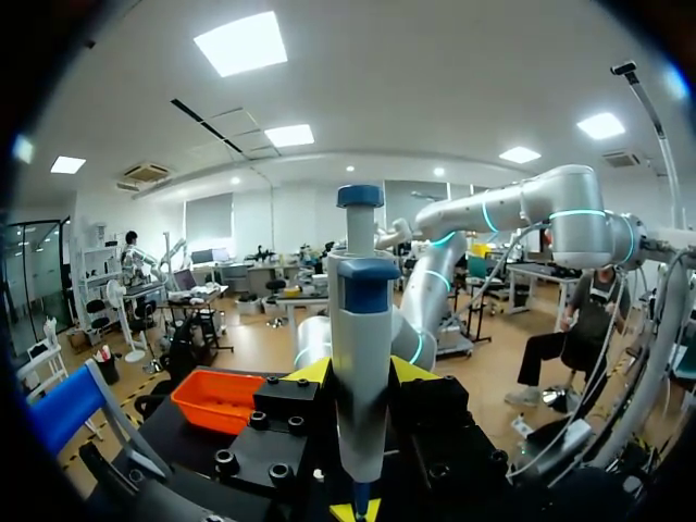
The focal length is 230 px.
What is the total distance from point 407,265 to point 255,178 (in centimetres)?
337.6

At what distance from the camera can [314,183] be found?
15.378ft

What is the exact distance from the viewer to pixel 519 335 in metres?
2.292

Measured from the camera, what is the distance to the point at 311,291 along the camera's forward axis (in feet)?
5.879

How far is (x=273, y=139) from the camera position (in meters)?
2.587

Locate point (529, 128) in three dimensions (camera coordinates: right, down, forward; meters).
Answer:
(2.213, -1.867, 1.941)

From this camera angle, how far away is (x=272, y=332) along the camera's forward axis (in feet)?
9.298

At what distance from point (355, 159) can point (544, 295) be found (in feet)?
15.429

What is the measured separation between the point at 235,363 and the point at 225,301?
2.722m

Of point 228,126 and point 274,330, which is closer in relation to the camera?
point 228,126

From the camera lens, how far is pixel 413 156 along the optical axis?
136.76 inches

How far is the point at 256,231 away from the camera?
15.641 ft

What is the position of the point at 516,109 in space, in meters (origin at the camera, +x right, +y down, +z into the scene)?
(1.741, -1.808, 1.618)

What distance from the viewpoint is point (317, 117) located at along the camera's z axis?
7.397ft

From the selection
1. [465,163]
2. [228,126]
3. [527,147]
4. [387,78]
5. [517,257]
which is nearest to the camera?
[387,78]

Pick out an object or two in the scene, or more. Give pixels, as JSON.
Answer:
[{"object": "pipette", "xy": [358, 358]}]

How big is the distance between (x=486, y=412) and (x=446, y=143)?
3471 millimetres

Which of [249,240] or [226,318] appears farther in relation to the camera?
[249,240]
